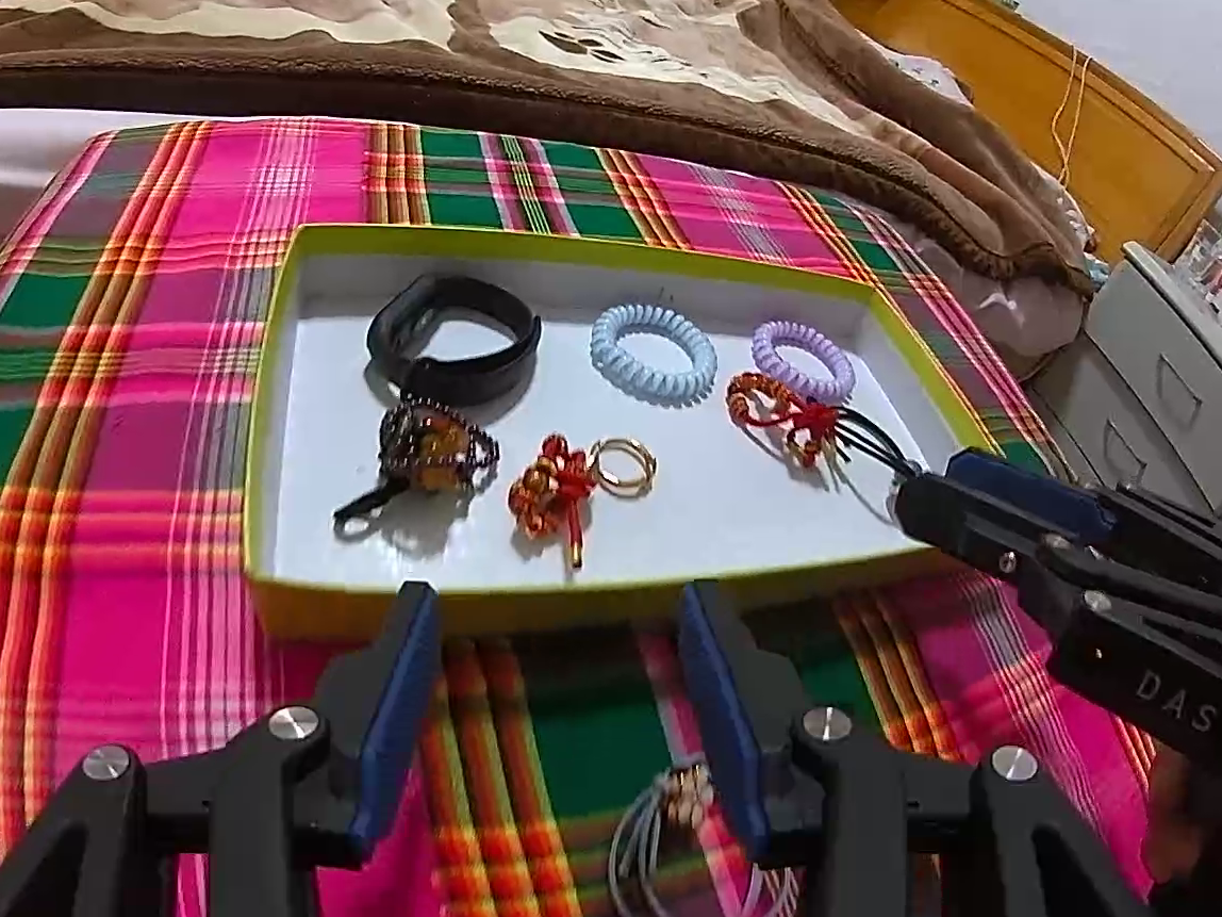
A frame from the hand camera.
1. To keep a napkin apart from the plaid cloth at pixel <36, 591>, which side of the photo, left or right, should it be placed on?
Right.
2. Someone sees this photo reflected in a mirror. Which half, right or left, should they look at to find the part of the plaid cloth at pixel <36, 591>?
Right.
